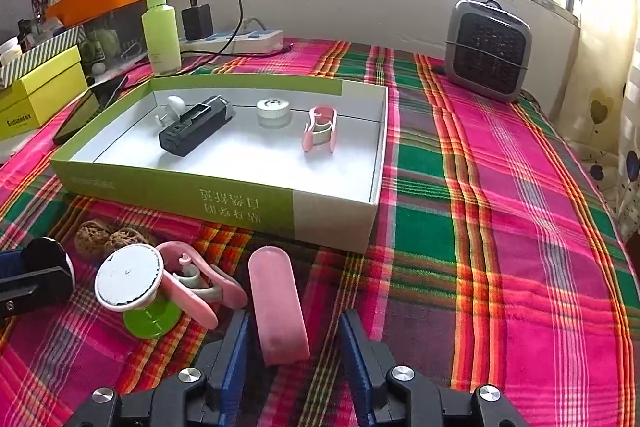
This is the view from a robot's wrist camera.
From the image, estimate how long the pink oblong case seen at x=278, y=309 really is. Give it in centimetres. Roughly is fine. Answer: ~5 cm
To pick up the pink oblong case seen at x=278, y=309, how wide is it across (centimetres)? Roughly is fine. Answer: ~2 cm
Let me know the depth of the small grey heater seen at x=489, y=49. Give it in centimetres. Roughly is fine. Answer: ~26 cm
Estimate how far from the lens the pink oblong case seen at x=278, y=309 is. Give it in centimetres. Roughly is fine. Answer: ~11 cm
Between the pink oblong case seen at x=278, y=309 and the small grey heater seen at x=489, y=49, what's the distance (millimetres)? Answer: ~407 mm
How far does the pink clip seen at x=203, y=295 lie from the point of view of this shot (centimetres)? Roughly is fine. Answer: ~12 cm
